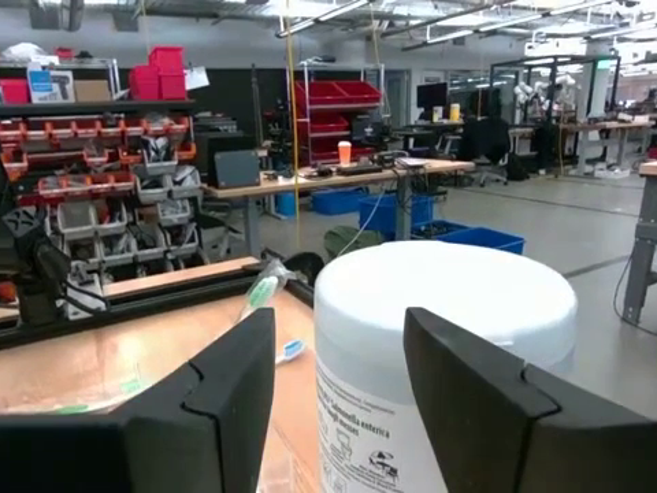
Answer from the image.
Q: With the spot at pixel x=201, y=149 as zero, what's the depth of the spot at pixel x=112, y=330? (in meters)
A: -1.57
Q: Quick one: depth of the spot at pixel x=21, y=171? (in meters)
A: 1.85
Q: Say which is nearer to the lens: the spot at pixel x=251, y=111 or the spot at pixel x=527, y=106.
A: spot at pixel x=251, y=111
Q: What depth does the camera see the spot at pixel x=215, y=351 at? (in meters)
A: 0.08
